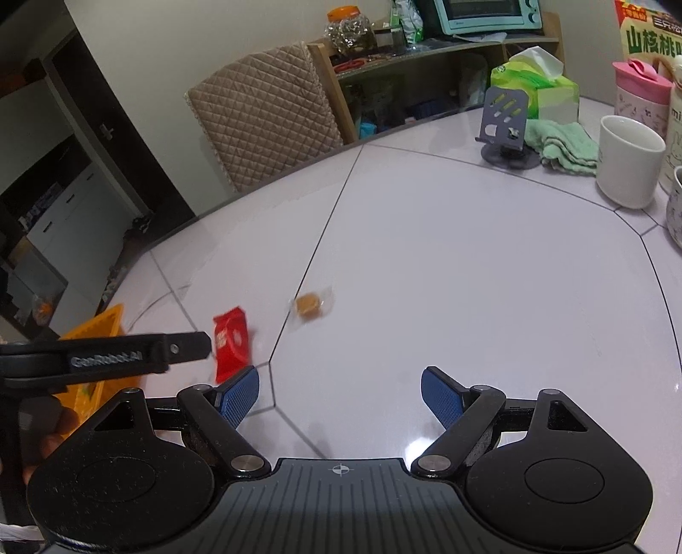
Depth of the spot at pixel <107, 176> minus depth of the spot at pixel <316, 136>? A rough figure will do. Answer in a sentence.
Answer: Along the viewing axis, the spot at pixel <107, 176> lies beyond the spot at pixel <316, 136> by 50 inches.
